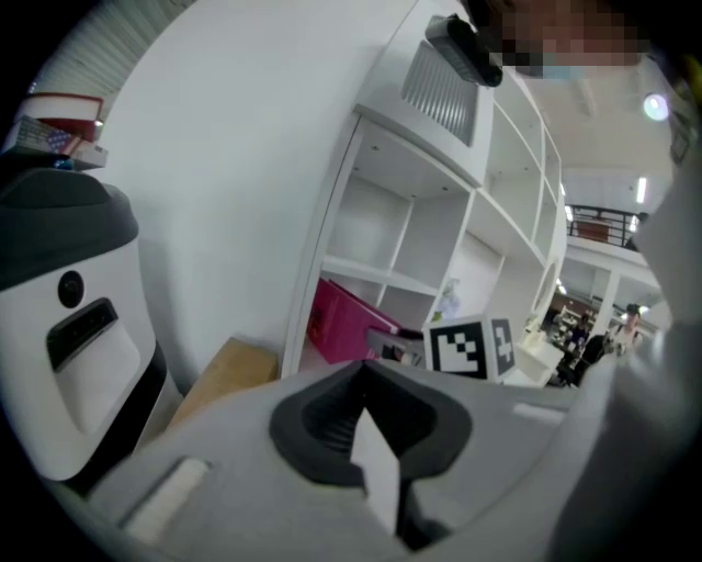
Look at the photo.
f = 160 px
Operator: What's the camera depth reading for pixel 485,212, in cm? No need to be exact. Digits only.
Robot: 39
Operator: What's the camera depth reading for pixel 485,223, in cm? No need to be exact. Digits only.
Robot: 47
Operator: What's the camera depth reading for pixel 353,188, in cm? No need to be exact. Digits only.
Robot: 46
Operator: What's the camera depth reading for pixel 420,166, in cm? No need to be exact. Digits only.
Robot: 29
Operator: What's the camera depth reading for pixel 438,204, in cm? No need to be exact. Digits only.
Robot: 40
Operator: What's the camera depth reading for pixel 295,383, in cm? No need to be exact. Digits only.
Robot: 7
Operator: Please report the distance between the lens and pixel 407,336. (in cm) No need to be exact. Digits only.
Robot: 26
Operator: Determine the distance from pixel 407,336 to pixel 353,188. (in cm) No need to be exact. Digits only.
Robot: 43
